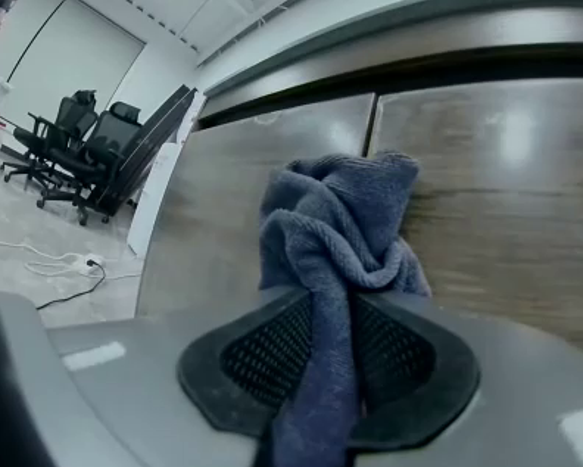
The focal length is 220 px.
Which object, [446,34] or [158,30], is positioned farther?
[158,30]

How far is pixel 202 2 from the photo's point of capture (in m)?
1.802

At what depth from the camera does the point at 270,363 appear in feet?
0.279

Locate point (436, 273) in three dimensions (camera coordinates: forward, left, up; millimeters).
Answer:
(86, -63, -21)

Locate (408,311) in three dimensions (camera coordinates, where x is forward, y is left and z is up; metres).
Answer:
(0.075, -0.041, -0.031)

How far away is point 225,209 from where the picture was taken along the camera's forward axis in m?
0.220

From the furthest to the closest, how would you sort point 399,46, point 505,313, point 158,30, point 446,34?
point 158,30 > point 399,46 > point 446,34 > point 505,313

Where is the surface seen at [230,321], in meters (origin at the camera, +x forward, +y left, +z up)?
(0.079, 0.022, -0.031)

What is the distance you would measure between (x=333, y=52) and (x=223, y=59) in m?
3.215

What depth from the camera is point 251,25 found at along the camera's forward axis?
6.261ft

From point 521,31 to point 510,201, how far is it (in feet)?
0.365

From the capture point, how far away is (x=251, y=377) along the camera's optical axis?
78 millimetres

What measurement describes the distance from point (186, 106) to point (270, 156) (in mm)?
2685

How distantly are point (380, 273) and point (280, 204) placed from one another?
61mm

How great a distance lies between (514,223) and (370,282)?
67 mm

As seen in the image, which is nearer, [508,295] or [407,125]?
[508,295]

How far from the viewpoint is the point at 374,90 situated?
0.418 ft

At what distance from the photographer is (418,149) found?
0.098m

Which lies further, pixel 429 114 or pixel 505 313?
pixel 429 114

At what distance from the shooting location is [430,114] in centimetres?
9.4

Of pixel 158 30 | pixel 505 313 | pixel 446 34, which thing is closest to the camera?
pixel 505 313

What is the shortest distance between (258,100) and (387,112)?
0.176m

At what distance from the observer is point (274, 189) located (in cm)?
11.8
